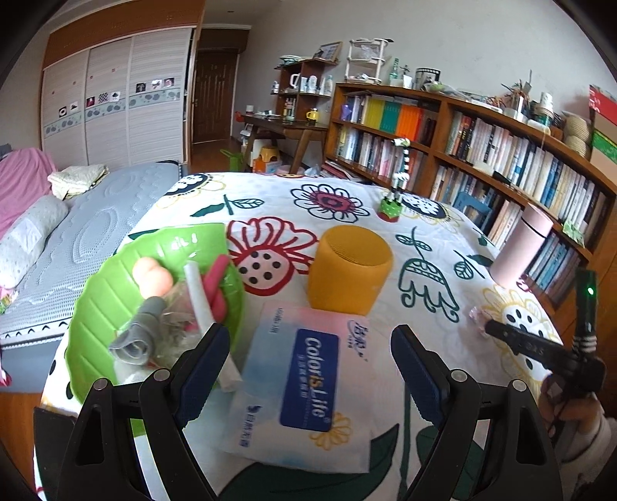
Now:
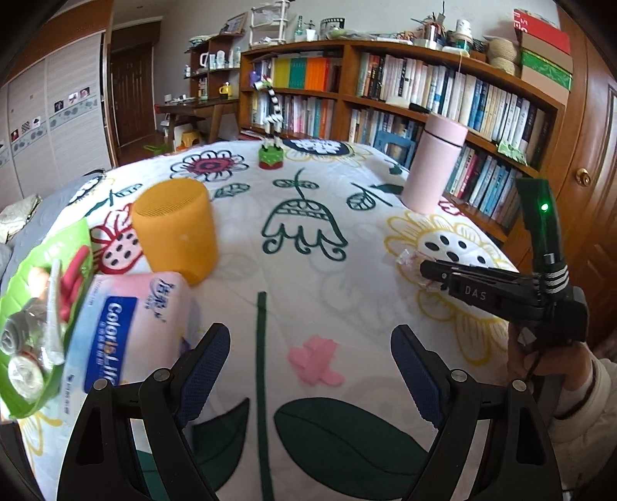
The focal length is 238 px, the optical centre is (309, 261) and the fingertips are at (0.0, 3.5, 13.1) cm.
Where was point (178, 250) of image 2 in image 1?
[364, 296]
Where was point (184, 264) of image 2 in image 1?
[358, 308]
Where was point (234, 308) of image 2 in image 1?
[385, 350]
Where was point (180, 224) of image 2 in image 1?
[375, 276]
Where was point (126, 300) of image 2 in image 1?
[324, 336]
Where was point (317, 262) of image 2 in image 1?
[441, 320]
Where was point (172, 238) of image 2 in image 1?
[361, 285]
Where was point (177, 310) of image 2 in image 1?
[371, 351]
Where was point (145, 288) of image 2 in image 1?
[343, 328]
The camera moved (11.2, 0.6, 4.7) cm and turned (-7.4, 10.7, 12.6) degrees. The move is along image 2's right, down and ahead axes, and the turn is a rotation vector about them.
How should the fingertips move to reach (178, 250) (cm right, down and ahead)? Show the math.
Match in image 1: (364, 296)
Lens distortion: too large to triangulate
Depth ≈ 16.3 cm
Right of the camera ≈ -10.0 cm
Down from the camera ≈ -0.8 cm
Offset = (right, down, depth) - fingertips = (-10.0, -0.8, 16.3) - (0.0, 3.5, 13.1) = (-10.0, -4.3, 3.2) cm
If I closed now, would that point be between the fingertips? no
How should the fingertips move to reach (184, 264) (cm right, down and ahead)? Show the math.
Match in image 1: (358, 308)
Lens distortion: too large to triangulate
Depth ≈ 17.6 cm
Right of the camera ≈ -10.2 cm
Down from the camera ≈ 0.3 cm
Offset = (right, down, depth) - fingertips = (-10.2, 0.3, 17.6) - (0.0, 3.5, 13.1) = (-10.2, -3.2, 4.5) cm
If I closed now, would that point be between the fingertips? no
